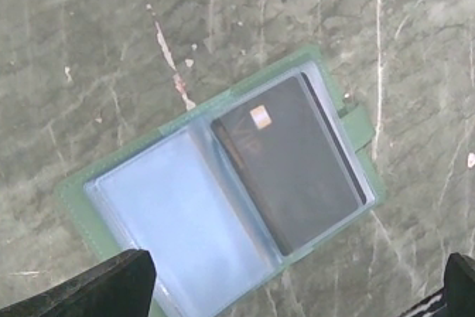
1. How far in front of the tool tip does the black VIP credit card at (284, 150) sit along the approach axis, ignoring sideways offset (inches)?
5.2 inches in the pointing direction.
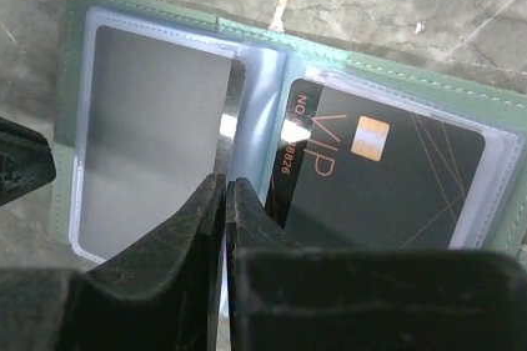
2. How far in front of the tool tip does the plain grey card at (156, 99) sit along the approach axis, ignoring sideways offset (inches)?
1.4 inches in the pointing direction.
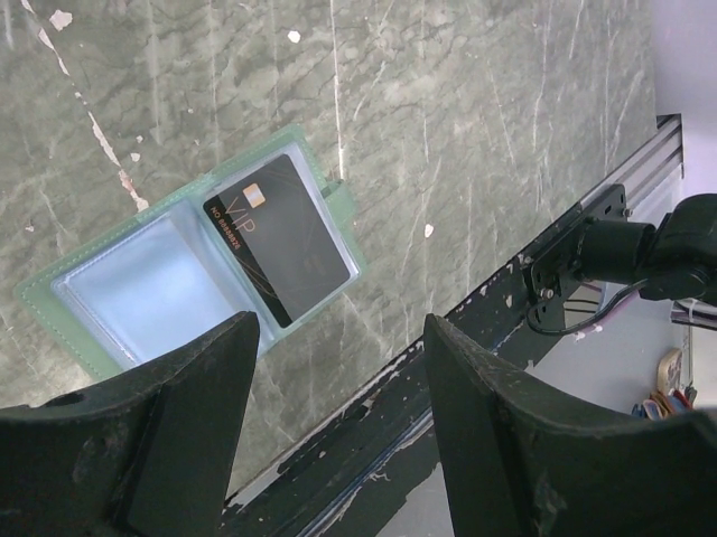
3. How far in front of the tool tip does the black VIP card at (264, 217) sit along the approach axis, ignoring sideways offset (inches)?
3.6 inches in the pointing direction.
